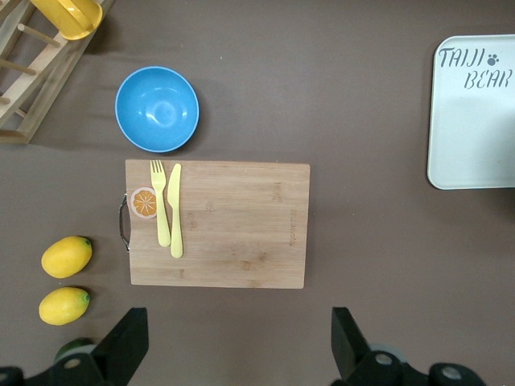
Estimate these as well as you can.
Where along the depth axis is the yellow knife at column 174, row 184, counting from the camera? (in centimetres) I'd say 55.4 centimetres.
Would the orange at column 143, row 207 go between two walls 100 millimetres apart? yes
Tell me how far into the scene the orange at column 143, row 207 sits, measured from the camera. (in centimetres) It's about 56.0 centimetres away.
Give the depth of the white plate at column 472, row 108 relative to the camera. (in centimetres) The depth is 55.8 centimetres.
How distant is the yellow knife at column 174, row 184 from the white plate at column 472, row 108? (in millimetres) About 554 millimetres, straight-line.
